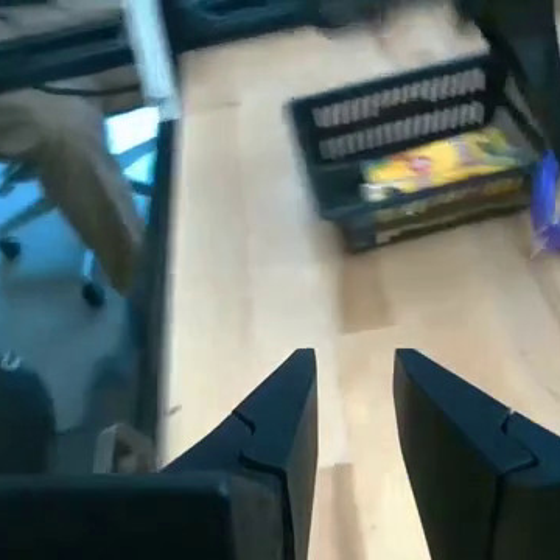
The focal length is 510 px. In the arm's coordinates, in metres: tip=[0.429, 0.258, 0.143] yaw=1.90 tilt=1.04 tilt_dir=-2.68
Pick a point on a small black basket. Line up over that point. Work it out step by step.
Small black basket: at (377, 117)
Going straight down, the gripper lands at: (414, 523)
Error right in the image ≈ 0.006 m, ignoring height (the point only appears left of the landing spot because of the viewpoint)
Error up in the image ≈ 0.246 m
Image right, in the arm's axes = (cos(yaw), sin(yaw)) = (cos(1.90), sin(1.90)) = (-0.323, 0.946)
Image up, in the arm's axes = (-sin(yaw), cos(yaw)) = (-0.946, -0.323)
Move = error right * image right + error up * image up = 0.006 * (-0.323, 0.946) + 0.246 * (-0.946, -0.323) = (-0.235, -0.074) m
Target = tip + move = (0.429, 0.258) + (-0.235, -0.074) = (0.194, 0.184) m
Distance to move = sqrt((-0.235)^2 + (-0.074)^2) = 0.246 m
Already lined up (within 0.02 m)? 0.246 >= 0.02, so no
